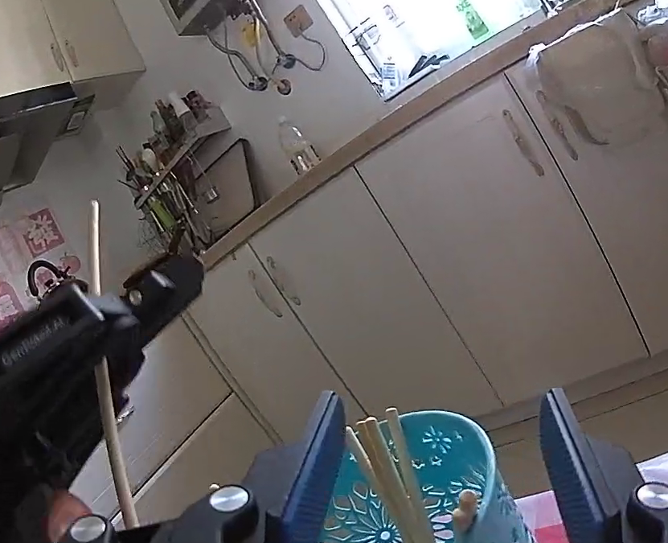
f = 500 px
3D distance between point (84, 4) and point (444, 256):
186.1 cm
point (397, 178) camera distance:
99.7 cm
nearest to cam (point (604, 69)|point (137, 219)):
Point (604, 69)
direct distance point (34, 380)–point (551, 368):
105.9 cm
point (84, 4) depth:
169.8 cm
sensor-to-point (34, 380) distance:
13.9 cm
